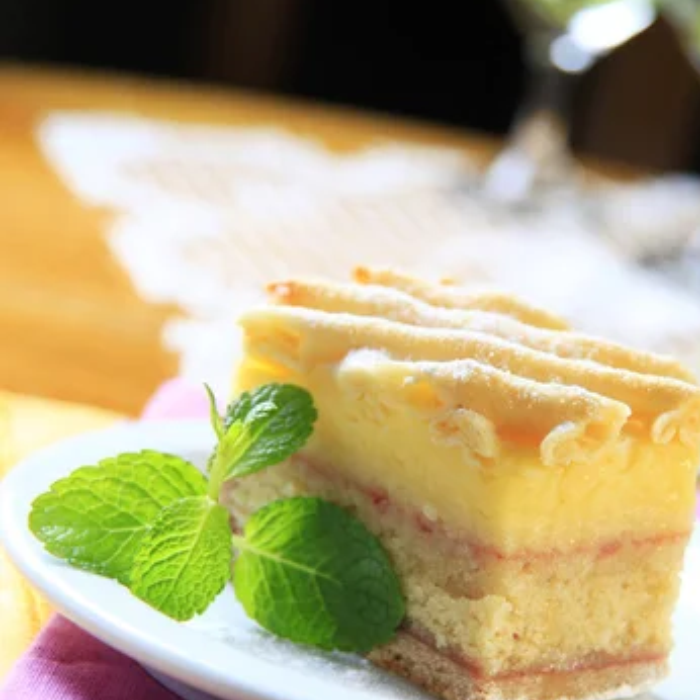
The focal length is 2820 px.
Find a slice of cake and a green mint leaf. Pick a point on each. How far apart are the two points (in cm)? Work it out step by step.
Slice of cake: at (494, 480), depth ~ 46.7 cm
Green mint leaf: at (110, 508), depth ~ 48.2 cm
Offset across the image ~ 6.6 cm
Depth offset = 48.2 - 46.7 = 1.5 cm
Distance = sqrt(offset across the image**2 + depth offset**2) = sqrt(6.6**2 + 1.5**2) = 6.8 cm
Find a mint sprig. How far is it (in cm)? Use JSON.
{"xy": [199, 543], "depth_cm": 48.0}
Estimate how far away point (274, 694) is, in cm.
43.7
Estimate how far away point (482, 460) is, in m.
0.467
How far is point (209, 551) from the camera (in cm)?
48.0
